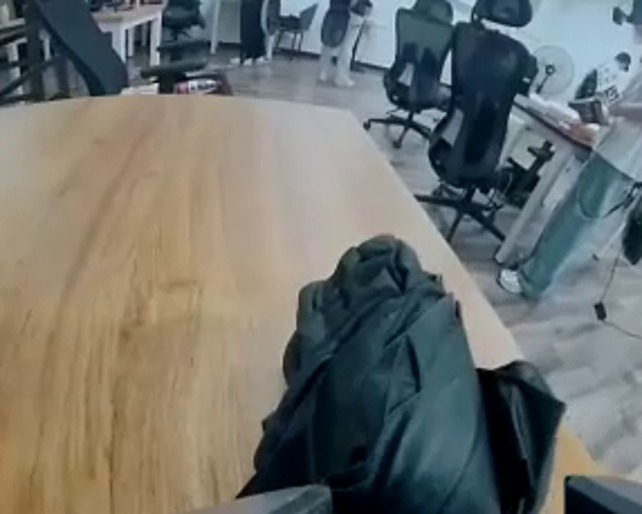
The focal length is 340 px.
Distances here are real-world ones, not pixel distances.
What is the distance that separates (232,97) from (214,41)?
4.330m

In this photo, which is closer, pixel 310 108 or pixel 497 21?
pixel 310 108

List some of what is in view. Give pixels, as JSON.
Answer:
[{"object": "umbrella", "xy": [402, 427]}]

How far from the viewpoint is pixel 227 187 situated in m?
0.356

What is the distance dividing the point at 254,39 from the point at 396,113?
202.3cm

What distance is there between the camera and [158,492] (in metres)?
0.144

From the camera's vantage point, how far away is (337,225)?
32.8 centimetres

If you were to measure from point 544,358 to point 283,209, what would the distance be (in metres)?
1.355

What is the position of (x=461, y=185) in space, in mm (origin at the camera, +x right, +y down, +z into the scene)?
(636, -360, 1511)

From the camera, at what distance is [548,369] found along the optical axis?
1119 mm

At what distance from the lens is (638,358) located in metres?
1.207

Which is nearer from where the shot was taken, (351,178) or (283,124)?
(351,178)

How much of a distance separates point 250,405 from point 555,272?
1509mm

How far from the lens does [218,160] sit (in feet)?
1.300

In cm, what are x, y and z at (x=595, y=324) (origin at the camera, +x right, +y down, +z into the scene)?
(143.9, 31.6, 137.3)

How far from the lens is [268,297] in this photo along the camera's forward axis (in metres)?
0.249

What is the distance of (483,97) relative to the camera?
125.6 cm

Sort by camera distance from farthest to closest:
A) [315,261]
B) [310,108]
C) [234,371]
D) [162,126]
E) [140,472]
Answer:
[310,108], [162,126], [315,261], [234,371], [140,472]
